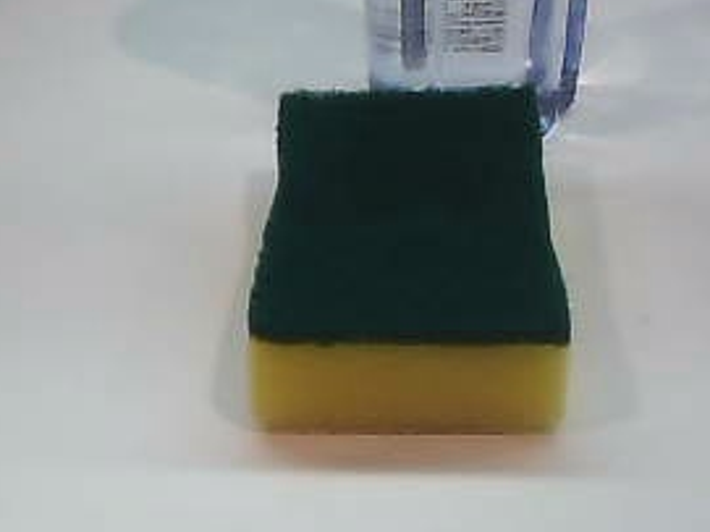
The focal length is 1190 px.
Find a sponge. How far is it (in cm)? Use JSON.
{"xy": [407, 307], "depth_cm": 25.9}
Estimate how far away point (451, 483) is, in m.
0.257
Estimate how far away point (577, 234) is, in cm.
31.7
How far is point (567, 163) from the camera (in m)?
0.342
